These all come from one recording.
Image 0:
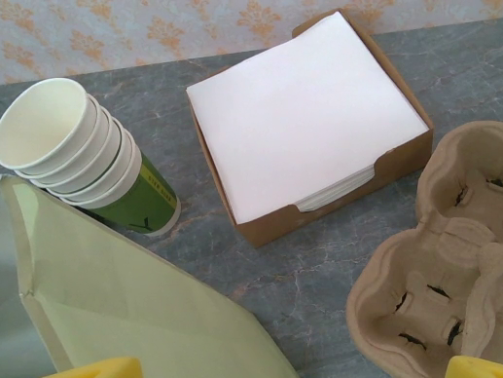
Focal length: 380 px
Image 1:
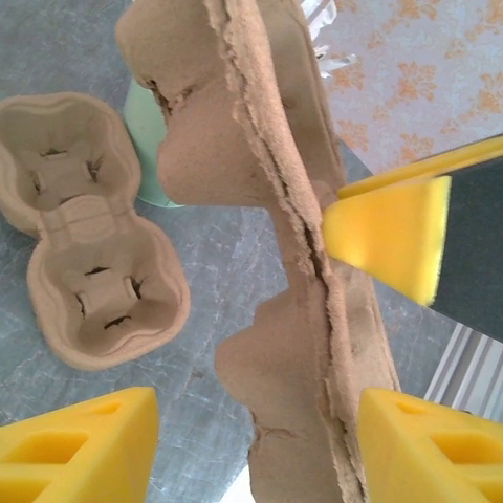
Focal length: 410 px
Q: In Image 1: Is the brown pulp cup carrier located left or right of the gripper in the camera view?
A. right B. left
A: B
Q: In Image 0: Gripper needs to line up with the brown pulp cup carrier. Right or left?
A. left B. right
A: B
